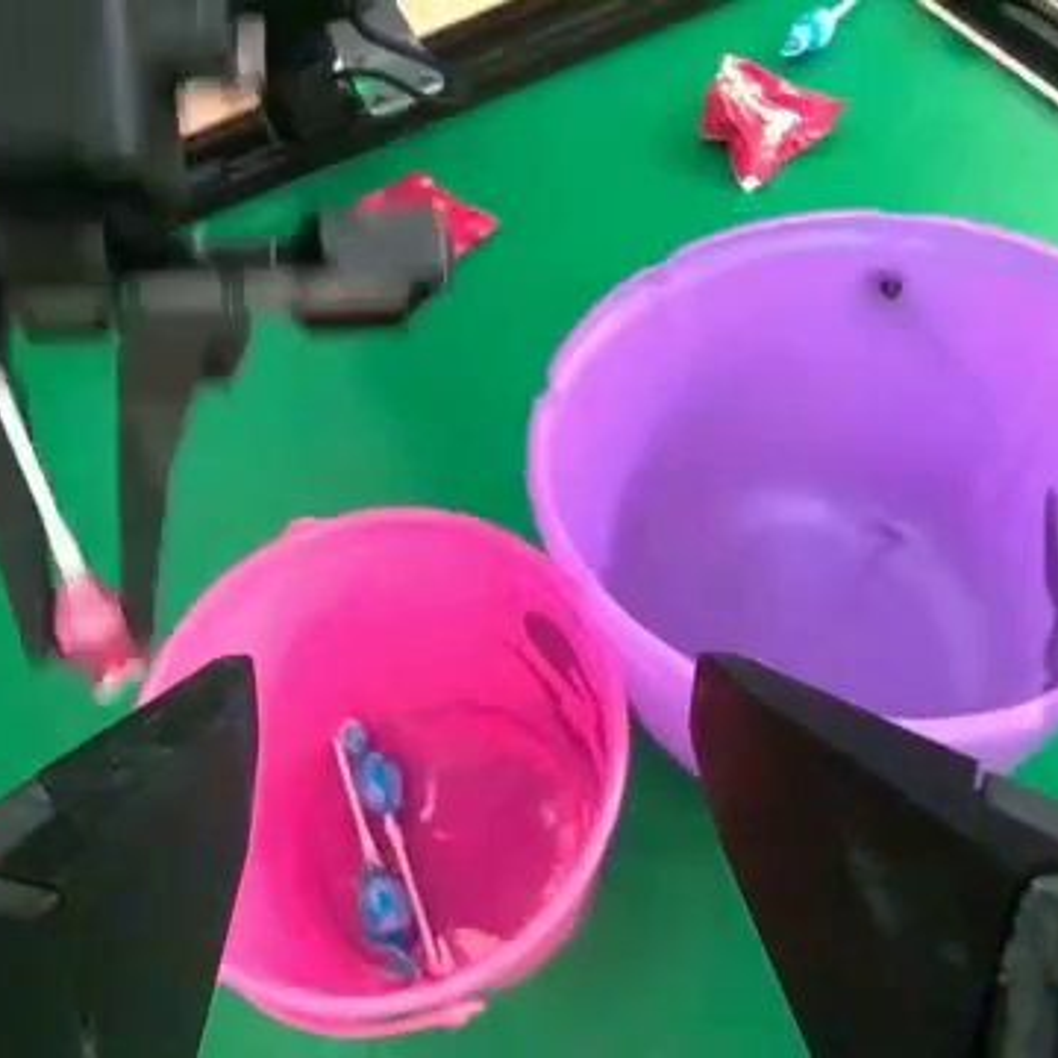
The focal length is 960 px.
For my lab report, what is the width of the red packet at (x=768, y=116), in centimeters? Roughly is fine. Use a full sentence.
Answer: The red packet at (x=768, y=116) measures 6 cm across.
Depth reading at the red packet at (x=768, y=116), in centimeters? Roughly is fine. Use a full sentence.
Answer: In camera coordinates, the red packet at (x=768, y=116) has a depth of 50 cm.
